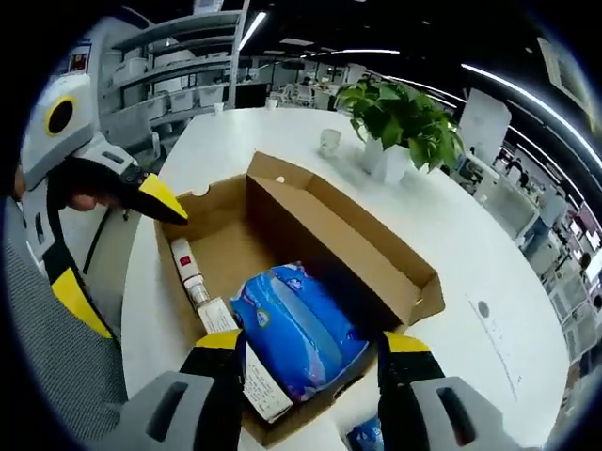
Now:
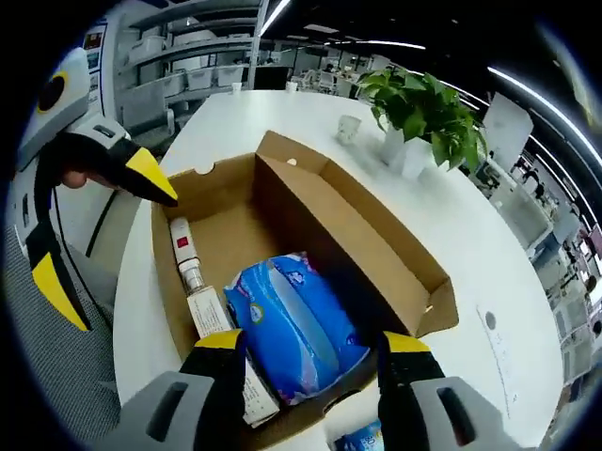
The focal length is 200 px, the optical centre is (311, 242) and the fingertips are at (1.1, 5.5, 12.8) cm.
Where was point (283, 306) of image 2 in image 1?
[287, 310]
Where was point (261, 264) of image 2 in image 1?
[263, 274]
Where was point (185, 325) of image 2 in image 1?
[197, 335]
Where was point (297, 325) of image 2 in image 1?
[301, 326]
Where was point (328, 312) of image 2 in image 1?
[328, 312]
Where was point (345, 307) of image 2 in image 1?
[342, 307]
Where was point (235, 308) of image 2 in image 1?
[242, 316]
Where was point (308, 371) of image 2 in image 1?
[315, 366]
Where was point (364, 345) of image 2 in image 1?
[363, 339]
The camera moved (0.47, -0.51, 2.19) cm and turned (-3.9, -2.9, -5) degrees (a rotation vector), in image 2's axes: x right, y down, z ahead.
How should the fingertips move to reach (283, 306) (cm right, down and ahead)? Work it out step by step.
Same point in image 1: (287, 310)
Lens distortion: small
With the camera's turn undone = (287, 310) rotated by (3.9, 2.9, 5) degrees = (292, 293)
Shift in y = 293 - 306 = -13 px
Pixels from centre = 293 - 242 = 51 px
Depth = (focal length · move down - pixels from centre · move ahead) / shift = (200 · (-0.51) - 51 · 2.19) / (-13) = (-102 - 111.69) / (-13) = -213.69 / (-13) = 16.4 cm
Right of the camera ≈ -2.4 cm
Down from the camera ≈ 5.6 cm
Offset = (right, down, depth) - fingertips = (-2.4, 5.6, 16.4) - (1.1, 5.5, 12.8) = (-3.5, 0.1, 3.6) cm
Would closing now pinch that exact spot? no
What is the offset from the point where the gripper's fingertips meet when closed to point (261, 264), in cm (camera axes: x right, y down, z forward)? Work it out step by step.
Same point in image 1: (263, 274)
Lens distortion: too large to triangulate
Estimated depth ≈ 18.2 cm
Right of the camera = (x - centre x) · depth / focal length = (261 - 311) · 18.2 / 200 = -4.5 cm
Down from the camera = (y - centre y) · depth / focal length = (264 - 242) · 18.2 / 200 = 2.0 cm
Offset = (right, down, depth) - fingertips = (-4.5, 2.0, 18.2) - (1.1, 5.5, 12.8) = (-5.6, -3.5, 5.4) cm
Would closing now pinch that exact spot? no
